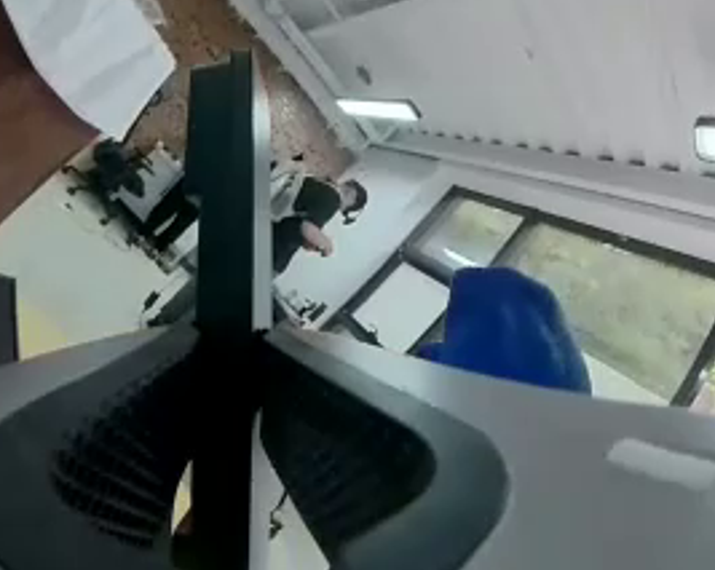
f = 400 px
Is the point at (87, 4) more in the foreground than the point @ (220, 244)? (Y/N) N
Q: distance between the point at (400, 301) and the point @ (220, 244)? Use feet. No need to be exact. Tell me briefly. 12 feet or so.
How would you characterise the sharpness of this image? Soft and somewhat blurry
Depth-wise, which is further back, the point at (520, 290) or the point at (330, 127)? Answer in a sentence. My answer is the point at (330, 127).
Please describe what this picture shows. The picture shows a tilted view of an indoor workspace with dark gripper parts in the foreground, a person in dark clothing in the background, a blue object, an office chair, and windows beneath a white ceiling with lights.
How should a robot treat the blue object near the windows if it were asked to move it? It should approach slowly and confirm what the object is before gripping it, as its identity is unclear from this view.
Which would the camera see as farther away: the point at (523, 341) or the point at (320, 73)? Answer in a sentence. That's the point at (320, 73).
